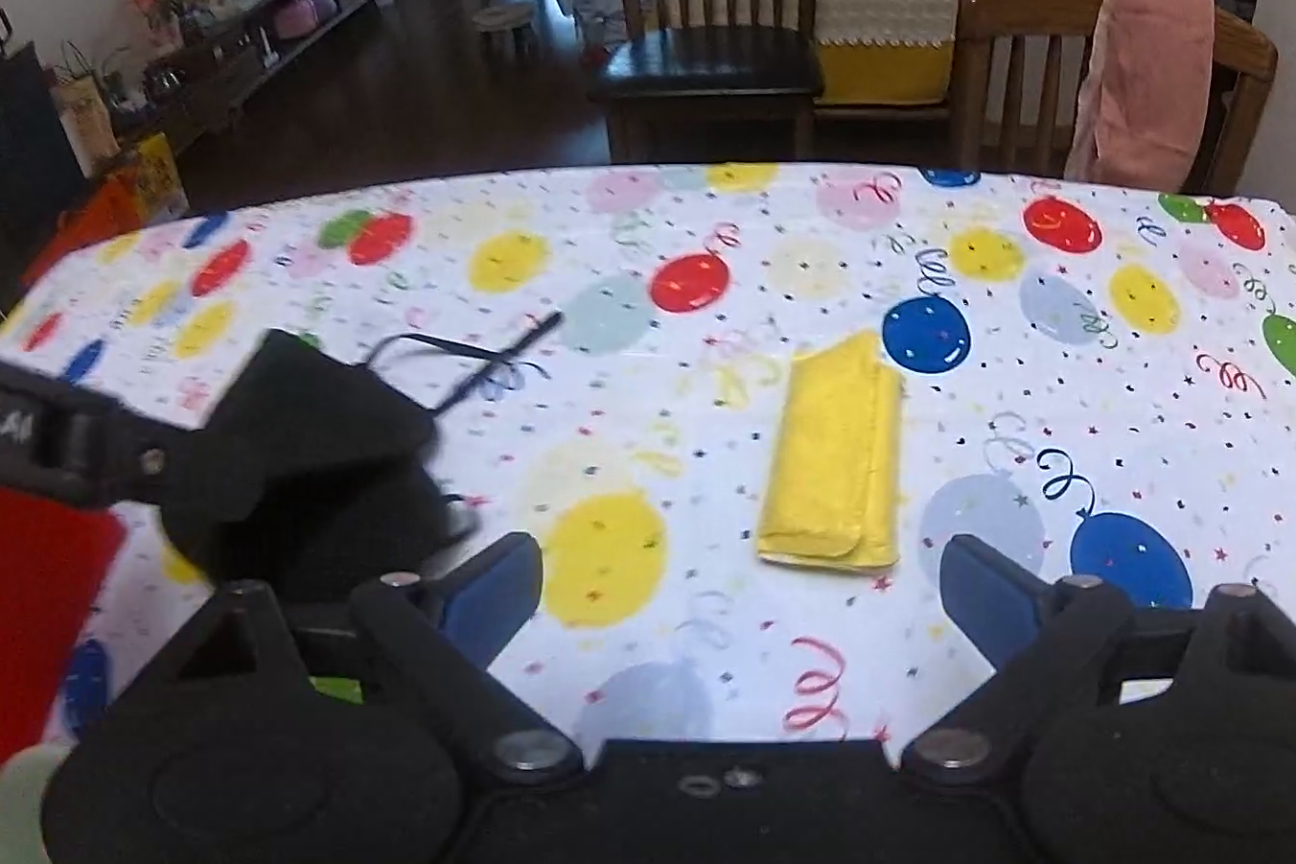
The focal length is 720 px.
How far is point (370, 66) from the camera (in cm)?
267.2
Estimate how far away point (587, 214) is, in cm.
35.7
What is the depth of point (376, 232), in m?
0.361
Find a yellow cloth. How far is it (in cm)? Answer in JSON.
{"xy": [832, 500], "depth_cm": 21.2}
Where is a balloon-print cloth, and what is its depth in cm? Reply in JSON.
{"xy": [1156, 395], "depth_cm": 25.9}
